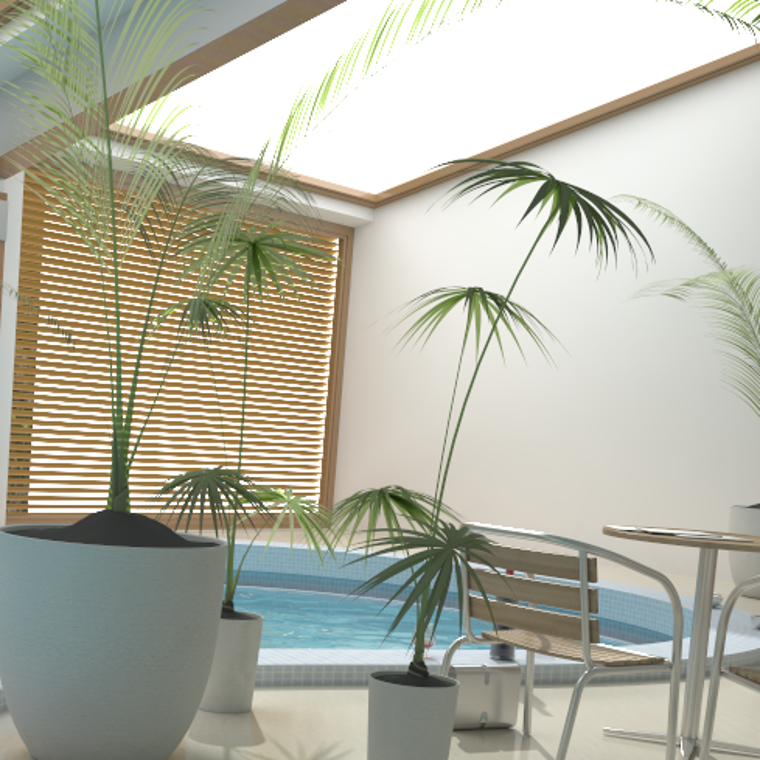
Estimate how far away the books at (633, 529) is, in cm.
470.5
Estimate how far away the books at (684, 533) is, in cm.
462.4
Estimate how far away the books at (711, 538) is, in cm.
455.2
